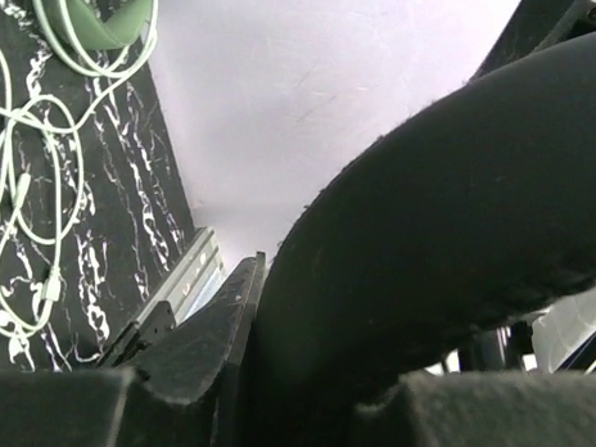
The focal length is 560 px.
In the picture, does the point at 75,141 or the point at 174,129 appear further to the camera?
the point at 174,129

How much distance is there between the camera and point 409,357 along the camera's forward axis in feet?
0.209

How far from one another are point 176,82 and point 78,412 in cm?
76.3

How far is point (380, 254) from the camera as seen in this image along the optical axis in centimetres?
6.7

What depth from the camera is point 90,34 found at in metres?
0.523

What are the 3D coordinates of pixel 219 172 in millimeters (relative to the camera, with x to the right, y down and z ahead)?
(-115, -74, 802)

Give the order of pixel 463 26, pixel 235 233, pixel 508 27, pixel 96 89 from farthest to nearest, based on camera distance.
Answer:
pixel 235 233 → pixel 463 26 → pixel 96 89 → pixel 508 27

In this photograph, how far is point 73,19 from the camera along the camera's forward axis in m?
0.504

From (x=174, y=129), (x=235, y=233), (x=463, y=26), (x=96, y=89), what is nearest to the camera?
(x=96, y=89)

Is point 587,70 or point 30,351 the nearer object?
point 587,70

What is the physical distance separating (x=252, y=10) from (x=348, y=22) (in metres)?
0.124

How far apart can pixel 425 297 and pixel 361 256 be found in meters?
0.010

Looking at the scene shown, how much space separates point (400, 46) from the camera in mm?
693

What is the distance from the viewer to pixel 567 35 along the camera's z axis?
0.218 meters

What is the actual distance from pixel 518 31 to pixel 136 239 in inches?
20.25

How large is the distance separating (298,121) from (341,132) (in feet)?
0.196

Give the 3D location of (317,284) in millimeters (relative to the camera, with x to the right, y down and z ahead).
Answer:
(3, 8, 74)

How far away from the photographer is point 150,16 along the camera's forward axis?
25.23 inches

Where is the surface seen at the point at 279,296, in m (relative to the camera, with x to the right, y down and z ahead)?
(-0.003, 0.010, 0.081)

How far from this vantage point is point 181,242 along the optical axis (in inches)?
30.03

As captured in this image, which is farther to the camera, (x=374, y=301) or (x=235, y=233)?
(x=235, y=233)

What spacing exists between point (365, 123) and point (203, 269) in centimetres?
31.2

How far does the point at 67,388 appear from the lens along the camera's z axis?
3.4cm
